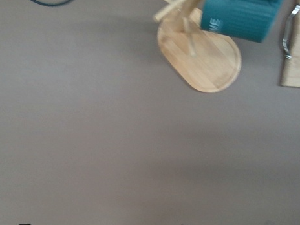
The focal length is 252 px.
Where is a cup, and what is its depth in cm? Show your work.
Position in the image: (243, 14)
Opposite edges: (205, 0), (276, 16)
Span in the image = sqrt((276 - 205)**2 + (16 - 0)**2) = 73 px
Real span ~ 10.0 cm
Distance from the camera = focal length * real span / span in the image = 252 * 10.0 / 73 = 34.5 cm
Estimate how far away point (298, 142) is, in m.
0.62
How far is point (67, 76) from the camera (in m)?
0.62
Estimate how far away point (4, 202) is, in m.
0.70
